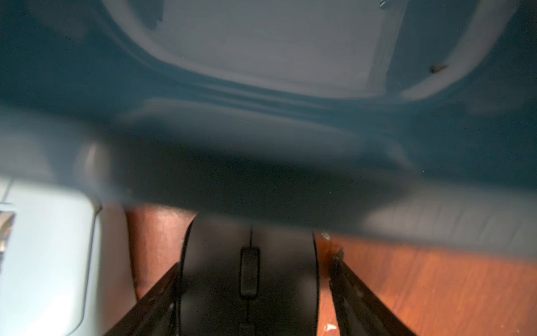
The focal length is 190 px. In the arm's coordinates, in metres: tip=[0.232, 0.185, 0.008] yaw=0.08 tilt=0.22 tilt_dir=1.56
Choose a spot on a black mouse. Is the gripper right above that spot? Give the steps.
Black mouse: at (249, 272)
Going straight down, the gripper lands at: (263, 274)
Error right in the image: about -0.006 m
Error up in the image: about 0.020 m
Image right, in the arm's axes = (cos(yaw), sin(yaw)) = (cos(0.08), sin(0.08)) = (0.997, 0.080)
Image up, in the arm's axes = (-sin(yaw), cos(yaw)) = (-0.080, 0.997)
Move = error right * image right + error up * image up = -0.006 * (0.997, 0.080) + 0.020 * (-0.080, 0.997) = (-0.008, 0.019) m
Goal = tip + move = (0.232, 0.185) + (-0.008, 0.019) = (0.224, 0.204) m
Length of the move = sqrt((-0.008)^2 + 0.019^2) = 0.021 m
Lined up (within 0.02 m)? 0.021 >= 0.02, so no
